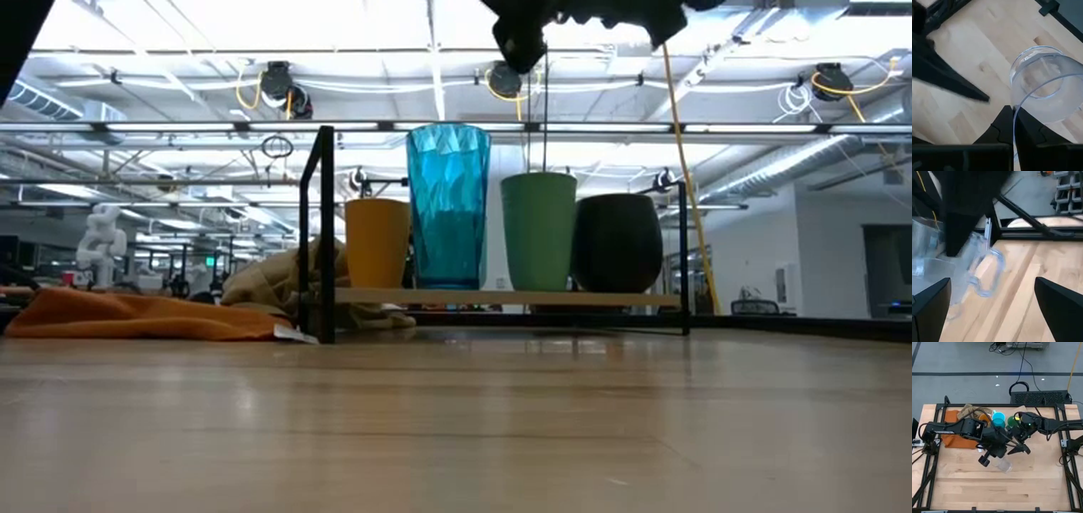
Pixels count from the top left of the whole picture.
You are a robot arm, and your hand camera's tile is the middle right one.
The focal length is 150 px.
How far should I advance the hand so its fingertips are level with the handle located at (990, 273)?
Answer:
369 mm.
